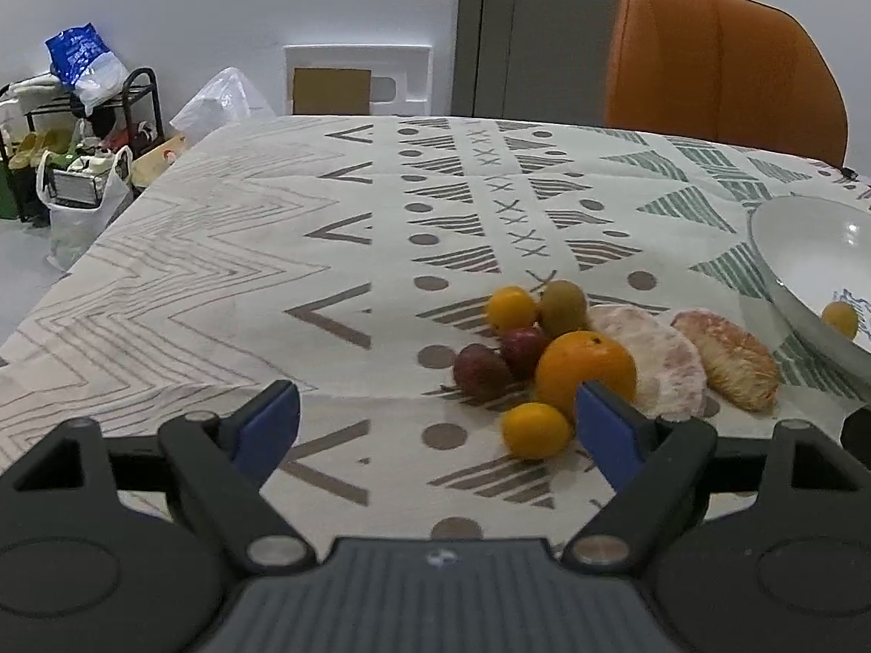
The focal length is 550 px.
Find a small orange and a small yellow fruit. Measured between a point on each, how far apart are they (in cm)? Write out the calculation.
Small orange: pixel (578, 357), depth ≈ 21.8 cm
Small yellow fruit: pixel (537, 430), depth ≈ 20.2 cm
Gap across the image ≈ 3.2 cm
Depth gap = 21.8 - 20.2 = 1.6 cm
Total distance = √(gap across the image² + depth gap²) = √(3.2² + 1.6²) = 3.6 cm
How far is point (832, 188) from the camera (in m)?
0.463
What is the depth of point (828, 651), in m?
0.035
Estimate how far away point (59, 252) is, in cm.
142.1
